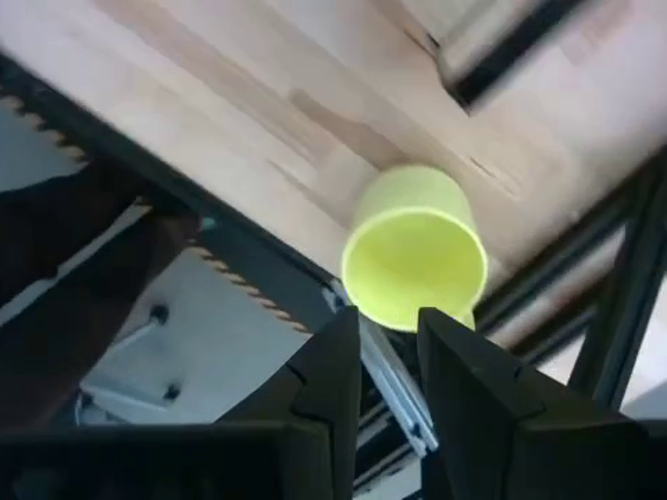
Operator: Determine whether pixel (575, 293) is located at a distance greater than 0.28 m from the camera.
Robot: Yes.
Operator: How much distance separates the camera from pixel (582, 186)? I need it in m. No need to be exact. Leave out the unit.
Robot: 0.32
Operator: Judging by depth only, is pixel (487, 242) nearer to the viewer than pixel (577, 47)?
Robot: No.
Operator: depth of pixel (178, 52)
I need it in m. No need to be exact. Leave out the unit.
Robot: 0.31
